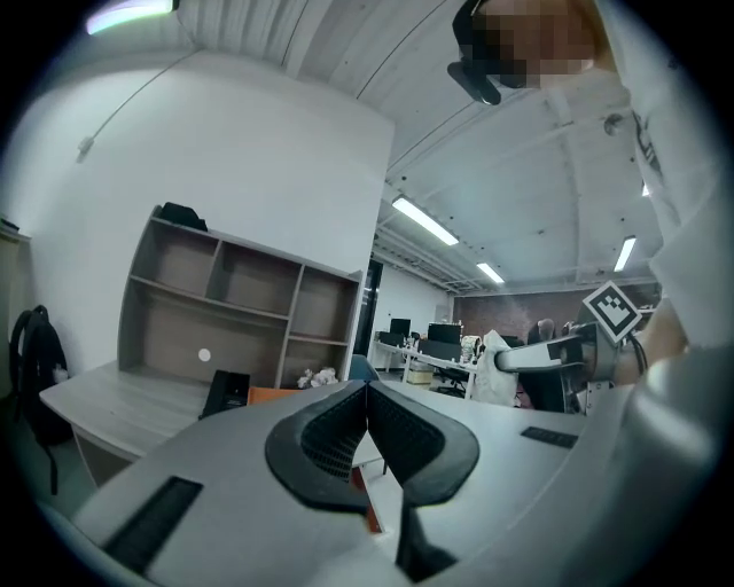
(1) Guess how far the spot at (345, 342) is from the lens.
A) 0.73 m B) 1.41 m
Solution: A
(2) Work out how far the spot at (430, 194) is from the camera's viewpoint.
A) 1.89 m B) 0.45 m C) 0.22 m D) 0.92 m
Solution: A
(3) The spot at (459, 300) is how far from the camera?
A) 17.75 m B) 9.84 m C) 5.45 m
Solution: C
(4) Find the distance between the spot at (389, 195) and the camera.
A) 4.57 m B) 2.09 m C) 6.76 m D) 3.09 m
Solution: B
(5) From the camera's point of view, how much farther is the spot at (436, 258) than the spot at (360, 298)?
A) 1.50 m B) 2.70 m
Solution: B
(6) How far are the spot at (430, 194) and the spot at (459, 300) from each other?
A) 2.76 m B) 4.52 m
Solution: B
